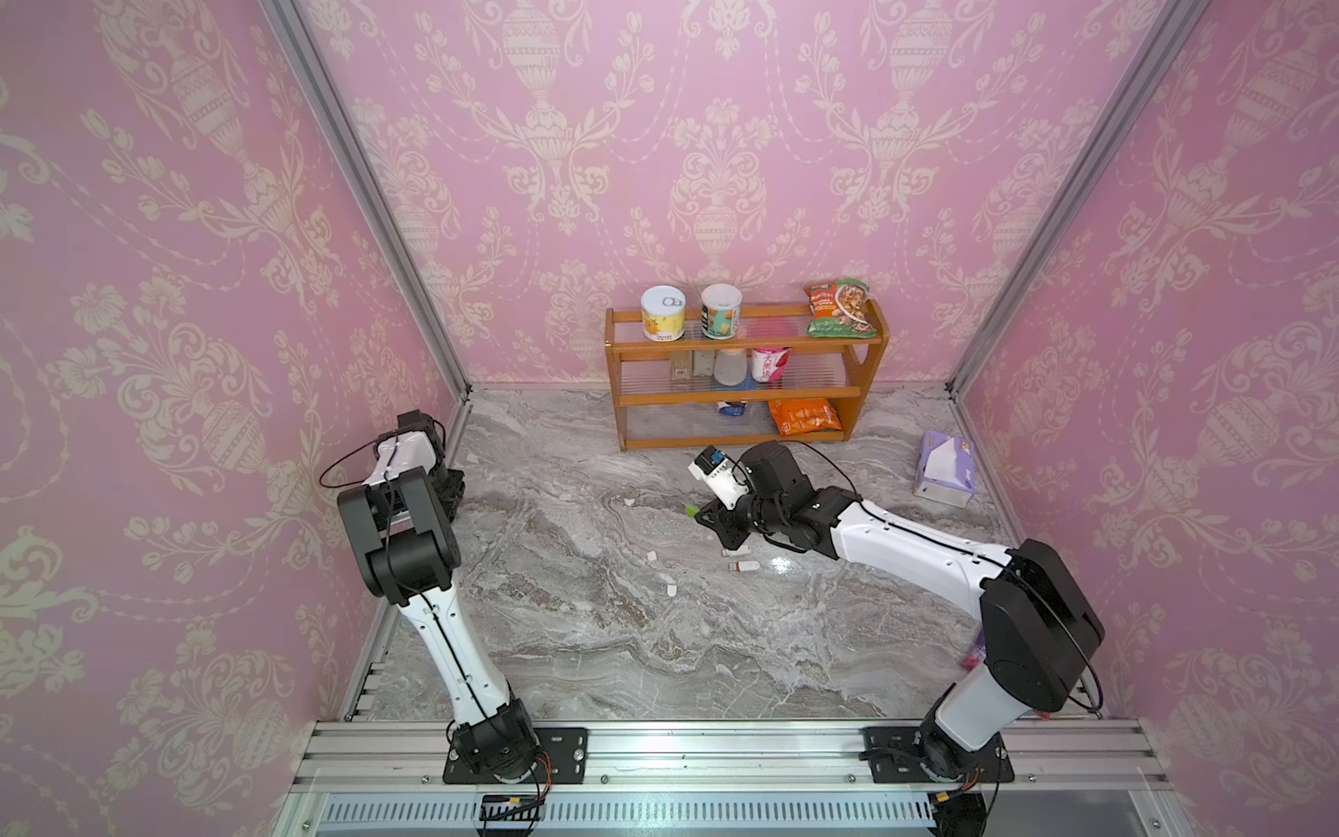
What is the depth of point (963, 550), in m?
0.51
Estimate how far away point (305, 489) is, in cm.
76.0
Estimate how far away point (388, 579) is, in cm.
56.8
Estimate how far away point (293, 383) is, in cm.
74.0
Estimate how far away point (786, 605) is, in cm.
90.0
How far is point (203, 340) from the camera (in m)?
0.60
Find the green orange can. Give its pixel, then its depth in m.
(720, 302), 0.862 m
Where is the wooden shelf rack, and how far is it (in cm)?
(776, 380), 99.6 cm
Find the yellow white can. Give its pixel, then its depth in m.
(663, 307), 0.866 m
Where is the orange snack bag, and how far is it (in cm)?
(793, 416), 111.4 cm
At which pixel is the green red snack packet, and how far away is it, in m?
(840, 309), 0.889 m
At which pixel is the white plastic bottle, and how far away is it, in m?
(730, 364), 1.007 m
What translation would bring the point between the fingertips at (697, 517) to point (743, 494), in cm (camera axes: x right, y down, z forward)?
6.8, -4.6, -7.6
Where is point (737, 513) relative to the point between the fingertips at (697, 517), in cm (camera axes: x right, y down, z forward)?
5.6, -2.2, -9.9
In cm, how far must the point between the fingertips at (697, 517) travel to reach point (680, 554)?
13.8
